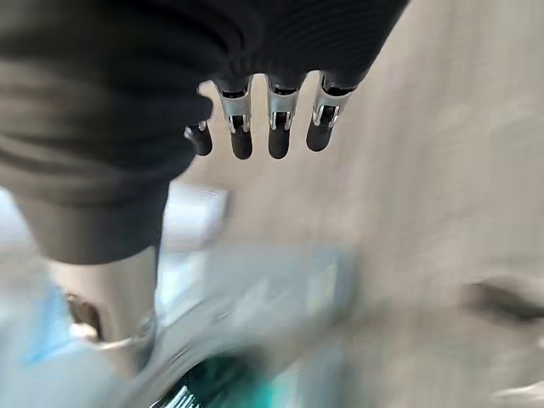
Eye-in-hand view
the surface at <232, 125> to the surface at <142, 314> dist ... 99 millimeters.
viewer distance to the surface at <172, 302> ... 341 millimeters.
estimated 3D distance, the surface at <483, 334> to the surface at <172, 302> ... 588 millimeters.
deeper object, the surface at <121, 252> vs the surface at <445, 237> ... The surface at <445, 237>.
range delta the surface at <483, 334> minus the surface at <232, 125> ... 378 millimeters.
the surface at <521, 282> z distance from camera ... 496 millimeters.
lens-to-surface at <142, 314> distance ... 86 millimeters.
